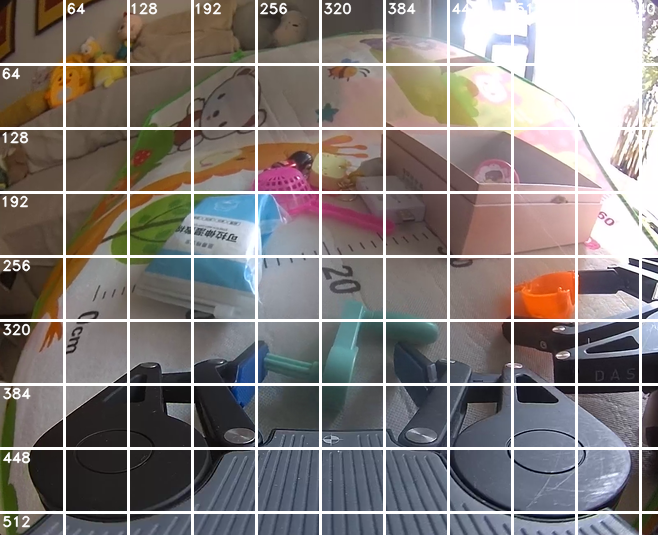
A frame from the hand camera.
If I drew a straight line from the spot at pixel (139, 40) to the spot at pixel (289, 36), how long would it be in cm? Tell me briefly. About 66.2 centimeters apart.
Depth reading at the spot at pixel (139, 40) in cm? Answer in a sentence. The depth is 83.4 centimeters.
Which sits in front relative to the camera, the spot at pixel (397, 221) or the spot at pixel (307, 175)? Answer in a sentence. I'd say the spot at pixel (397, 221).
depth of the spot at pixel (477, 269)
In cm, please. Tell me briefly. Around 23.2 centimeters.
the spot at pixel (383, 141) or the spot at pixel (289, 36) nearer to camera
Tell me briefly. The spot at pixel (383, 141), it seems.
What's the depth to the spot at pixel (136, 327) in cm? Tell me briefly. About 18.0 centimeters.
